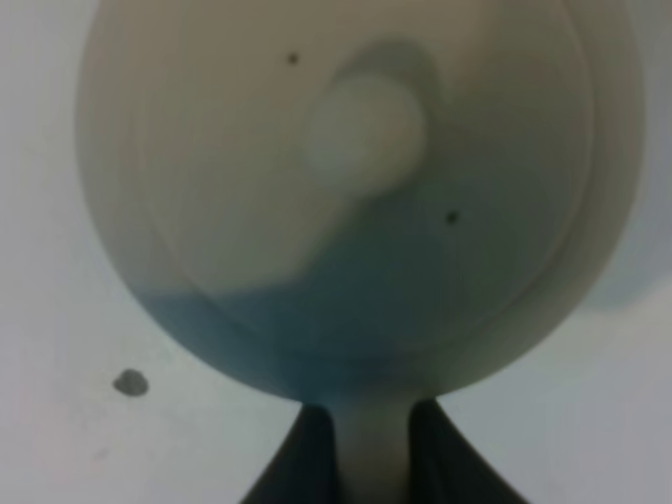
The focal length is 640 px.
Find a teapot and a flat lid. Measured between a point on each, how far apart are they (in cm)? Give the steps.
Teapot: pixel (357, 189), depth ≈ 14.4 cm
Flat lid: pixel (231, 125), depth ≈ 14.0 cm
Gap in the image plane ≈ 3.1 cm
Depth gap = 14.4 - 14.0 = 0.4 cm
Distance = √(gap in the image plane² + depth gap²) = √(3.1² + 0.4²) = 3.1 cm
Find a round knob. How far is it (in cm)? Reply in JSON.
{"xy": [365, 135], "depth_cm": 14.0}
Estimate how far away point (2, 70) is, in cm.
14.7
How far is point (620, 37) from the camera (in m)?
0.141
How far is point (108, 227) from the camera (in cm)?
15.2
